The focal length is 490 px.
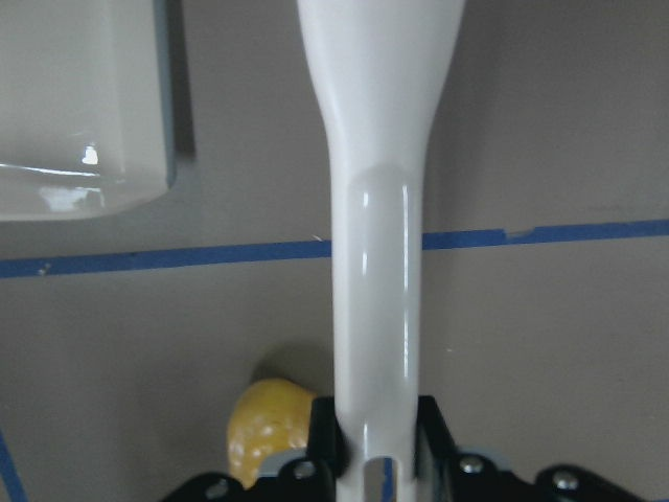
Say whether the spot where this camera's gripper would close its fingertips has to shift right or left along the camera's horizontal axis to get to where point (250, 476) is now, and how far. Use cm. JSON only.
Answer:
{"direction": "left", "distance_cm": 5.6}

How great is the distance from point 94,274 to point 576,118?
25.8cm

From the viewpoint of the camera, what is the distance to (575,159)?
0.831 feet

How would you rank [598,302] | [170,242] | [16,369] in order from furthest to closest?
[598,302] → [16,369] → [170,242]

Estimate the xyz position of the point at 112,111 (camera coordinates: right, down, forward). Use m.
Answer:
(-0.101, -0.064, 0.218)

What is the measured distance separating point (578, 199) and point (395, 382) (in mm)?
189

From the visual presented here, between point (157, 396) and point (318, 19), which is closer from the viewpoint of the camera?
point (318, 19)

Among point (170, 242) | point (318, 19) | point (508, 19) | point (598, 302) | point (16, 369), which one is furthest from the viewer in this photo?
point (598, 302)

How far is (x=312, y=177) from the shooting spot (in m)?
0.242

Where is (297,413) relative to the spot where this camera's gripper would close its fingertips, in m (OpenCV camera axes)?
(-0.032, 0.025, 0.090)

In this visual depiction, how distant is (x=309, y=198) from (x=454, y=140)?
0.255 feet

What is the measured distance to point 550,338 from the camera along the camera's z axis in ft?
0.987

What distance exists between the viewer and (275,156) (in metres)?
0.236

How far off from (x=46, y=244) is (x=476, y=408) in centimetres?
27.0

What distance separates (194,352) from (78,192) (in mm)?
106

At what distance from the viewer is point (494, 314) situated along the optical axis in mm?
289

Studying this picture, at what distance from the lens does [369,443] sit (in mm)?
131

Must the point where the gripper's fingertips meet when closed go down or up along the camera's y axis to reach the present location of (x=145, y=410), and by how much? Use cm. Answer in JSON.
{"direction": "down", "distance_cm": 3.7}

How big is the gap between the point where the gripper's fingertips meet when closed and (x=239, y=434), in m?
0.114

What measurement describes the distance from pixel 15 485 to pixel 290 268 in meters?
0.228

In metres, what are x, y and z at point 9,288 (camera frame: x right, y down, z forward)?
(-0.167, 0.018, 0.248)

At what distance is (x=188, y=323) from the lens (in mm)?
269

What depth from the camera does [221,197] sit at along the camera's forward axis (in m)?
0.241

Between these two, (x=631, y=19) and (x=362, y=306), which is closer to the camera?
(x=362, y=306)

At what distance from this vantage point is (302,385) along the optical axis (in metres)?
0.296

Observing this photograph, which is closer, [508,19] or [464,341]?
[508,19]

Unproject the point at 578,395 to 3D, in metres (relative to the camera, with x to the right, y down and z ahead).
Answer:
(0.162, 0.096, 0.324)
